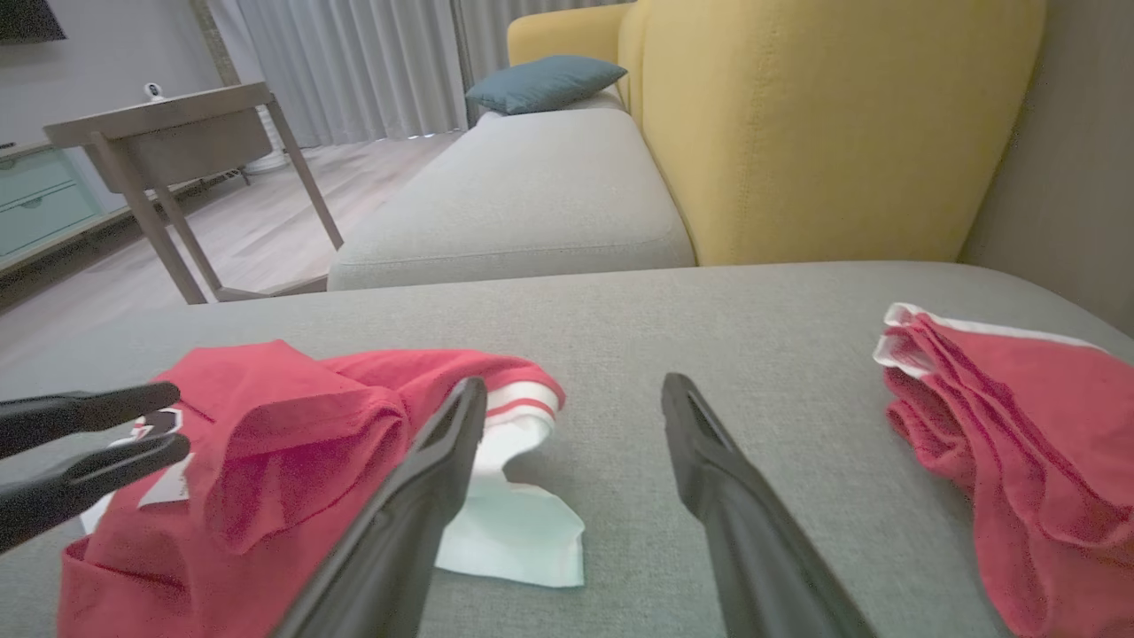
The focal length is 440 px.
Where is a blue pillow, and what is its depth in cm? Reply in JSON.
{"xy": [556, 81], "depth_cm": 151.9}
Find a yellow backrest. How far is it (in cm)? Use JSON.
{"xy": [828, 107], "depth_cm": 43.5}
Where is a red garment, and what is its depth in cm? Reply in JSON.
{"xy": [190, 568], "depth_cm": 17.4}
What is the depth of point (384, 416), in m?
0.207
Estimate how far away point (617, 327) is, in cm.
34.5
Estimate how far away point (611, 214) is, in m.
0.643
